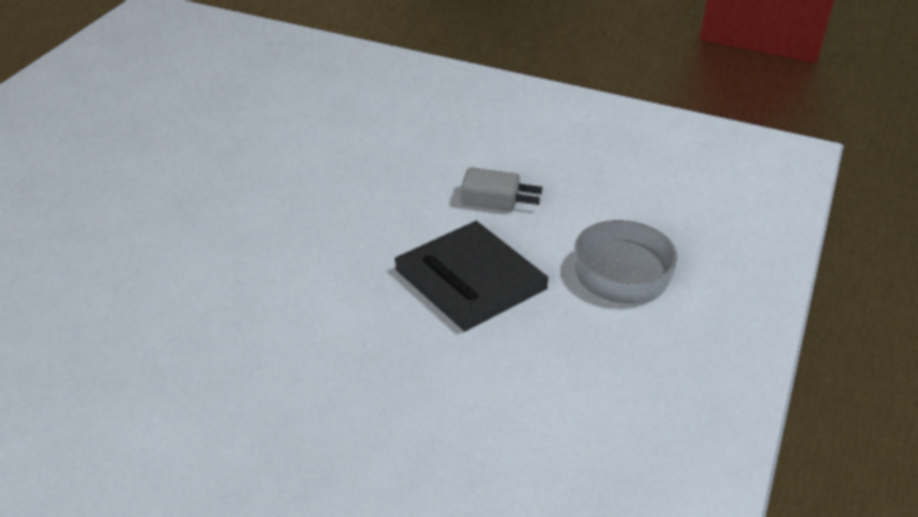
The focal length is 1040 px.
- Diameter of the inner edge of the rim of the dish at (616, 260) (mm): 62
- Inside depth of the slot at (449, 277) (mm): 9
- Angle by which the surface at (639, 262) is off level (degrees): 0
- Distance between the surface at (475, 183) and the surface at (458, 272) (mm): 88
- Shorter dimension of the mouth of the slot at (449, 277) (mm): 9
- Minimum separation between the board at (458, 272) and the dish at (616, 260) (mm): 21
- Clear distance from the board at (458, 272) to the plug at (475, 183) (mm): 26
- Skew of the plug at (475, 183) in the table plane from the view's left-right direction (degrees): 11
